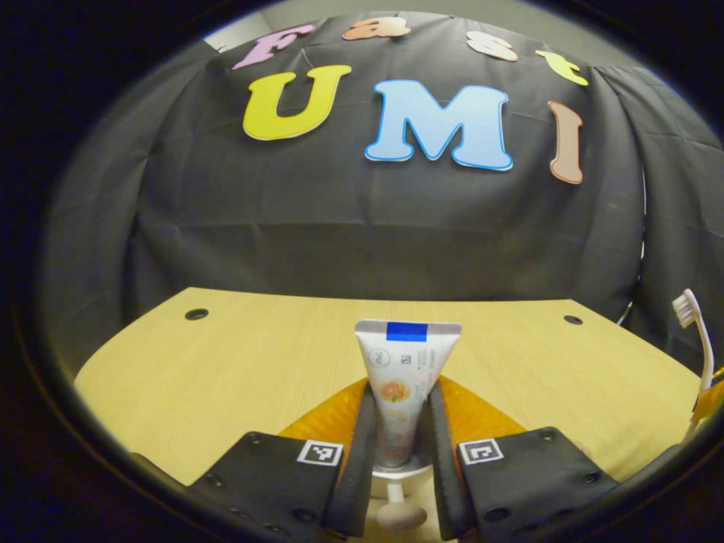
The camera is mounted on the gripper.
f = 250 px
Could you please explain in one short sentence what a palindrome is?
A palindrome is a word or phrase that reads the same forwards and backwards.

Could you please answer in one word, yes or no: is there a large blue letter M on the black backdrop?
Yes

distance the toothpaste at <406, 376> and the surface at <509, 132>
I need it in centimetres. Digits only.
71.3

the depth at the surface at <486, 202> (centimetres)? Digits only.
55.9

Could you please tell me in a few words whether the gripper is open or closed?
Partly closed, around an object.

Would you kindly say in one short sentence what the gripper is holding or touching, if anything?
The gripper is holding a white tube that looks like toothpaste.

